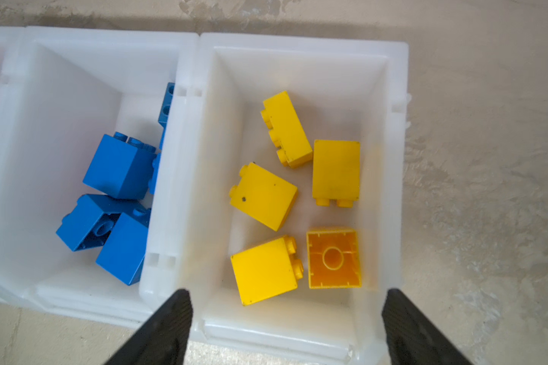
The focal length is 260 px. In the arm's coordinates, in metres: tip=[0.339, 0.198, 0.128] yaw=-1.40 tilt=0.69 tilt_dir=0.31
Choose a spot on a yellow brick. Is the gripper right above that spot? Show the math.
Yellow brick: pixel (280, 118)
Spot straight below the gripper: (299, 267)
Error right in the image ~ -0.012 m
Error up in the image ~ 0.097 m
Image right, in the arm's axes = (cos(yaw), sin(yaw)) = (cos(-1.40), sin(-1.40)) = (0.170, -0.985)
Image up, in the arm's axes = (-sin(yaw), cos(yaw)) = (0.985, 0.170)
Move = error right * image right + error up * image up = -0.012 * (0.170, -0.985) + 0.097 * (0.985, 0.170) = (0.094, 0.028) m
Target = tip + move = (0.339, 0.198) + (0.094, 0.028) = (0.433, 0.226) m
Distance to move = sqrt(0.094**2 + 0.028**2) = 0.098 m
Lined up (within 0.02 m)? 0.098 >= 0.02, so no
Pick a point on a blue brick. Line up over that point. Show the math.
Blue brick: pixel (87, 225)
Spot straight below the gripper: (299, 267)
Error right in the image ~ -0.140 m
Error up in the image ~ 0.027 m
Image right, in the arm's axes = (cos(yaw), sin(yaw)) = (cos(-1.40), sin(-1.40)) = (0.170, -0.985)
Image up, in the arm's axes = (-sin(yaw), cos(yaw)) = (0.985, 0.170)
Move = error right * image right + error up * image up = -0.140 * (0.170, -0.985) + 0.027 * (0.985, 0.170) = (0.003, 0.142) m
Target = tip + move = (0.339, 0.198) + (0.003, 0.142) = (0.342, 0.340) m
Distance to move = sqrt(0.003**2 + 0.142**2) = 0.142 m
Lined up before the move (within 0.02 m)? 0.142 >= 0.02, so no
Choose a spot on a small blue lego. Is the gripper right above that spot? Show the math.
Small blue lego: pixel (120, 168)
Spot straight below the gripper: (299, 267)
Error right in the image ~ -0.133 m
Error up in the image ~ 0.066 m
Image right, in the arm's axes = (cos(yaw), sin(yaw)) = (cos(-1.40), sin(-1.40)) = (0.170, -0.985)
Image up, in the arm's axes = (-sin(yaw), cos(yaw)) = (0.985, 0.170)
Move = error right * image right + error up * image up = -0.133 * (0.170, -0.985) + 0.066 * (0.985, 0.170) = (0.042, 0.142) m
Target = tip + move = (0.339, 0.198) + (0.042, 0.142) = (0.381, 0.340) m
Distance to move = sqrt(0.042**2 + 0.142**2) = 0.148 m
Lined up (within 0.02 m)? 0.148 >= 0.02, so no
